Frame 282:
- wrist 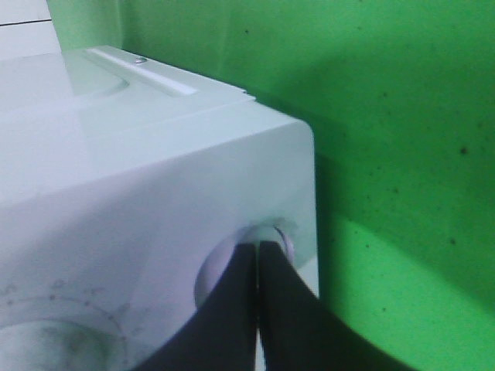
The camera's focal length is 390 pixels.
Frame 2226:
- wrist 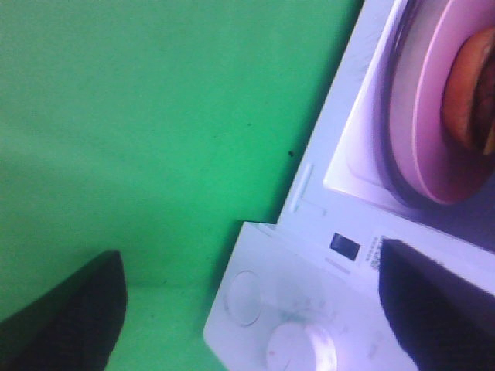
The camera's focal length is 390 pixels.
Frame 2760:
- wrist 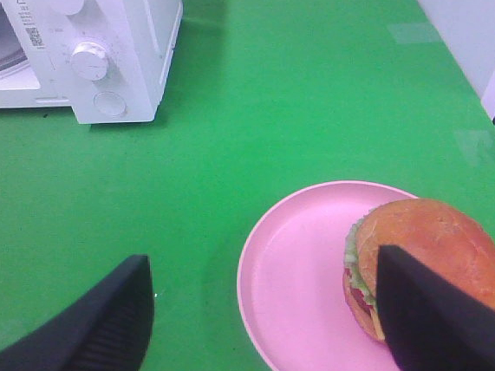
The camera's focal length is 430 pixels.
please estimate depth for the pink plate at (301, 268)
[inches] 15.8
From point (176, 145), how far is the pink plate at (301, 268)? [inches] 8.6
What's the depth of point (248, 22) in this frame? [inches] 27.3
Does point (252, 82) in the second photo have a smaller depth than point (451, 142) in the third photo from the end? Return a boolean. False
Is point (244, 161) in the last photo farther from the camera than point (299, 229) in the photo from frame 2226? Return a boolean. True
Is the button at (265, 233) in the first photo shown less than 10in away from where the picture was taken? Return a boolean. True
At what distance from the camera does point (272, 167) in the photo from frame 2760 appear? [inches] 19.2
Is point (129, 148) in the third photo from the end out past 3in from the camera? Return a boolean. True
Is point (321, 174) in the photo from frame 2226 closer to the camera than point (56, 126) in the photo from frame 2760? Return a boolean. True
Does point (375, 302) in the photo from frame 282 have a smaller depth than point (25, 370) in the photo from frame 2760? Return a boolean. False
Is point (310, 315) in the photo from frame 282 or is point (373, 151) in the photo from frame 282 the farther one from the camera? point (373, 151) in the photo from frame 282
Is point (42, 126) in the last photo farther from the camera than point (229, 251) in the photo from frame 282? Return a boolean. True
